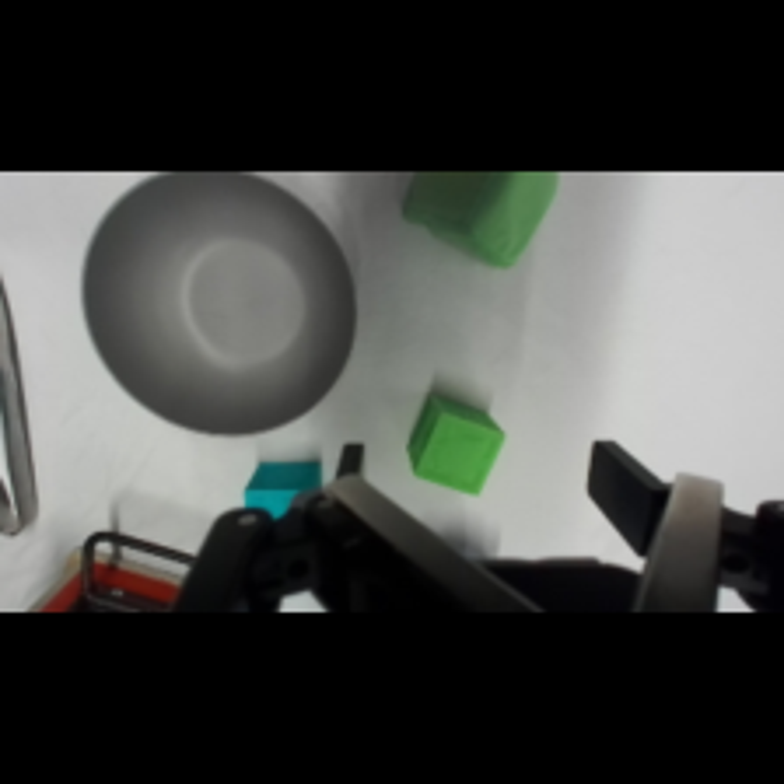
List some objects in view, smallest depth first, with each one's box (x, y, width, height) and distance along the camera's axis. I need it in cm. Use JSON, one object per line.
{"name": "green block", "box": [406, 172, 154, 94], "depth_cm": 29.2}
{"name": "green block", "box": [410, 396, 94, 101], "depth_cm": 33.0}
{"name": "teal block", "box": [245, 462, 77, 56], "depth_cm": 33.2}
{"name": "gray bowl", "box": [84, 172, 273, 262], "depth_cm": 33.4}
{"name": "silver metal object", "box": [0, 284, 38, 252], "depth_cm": 35.9}

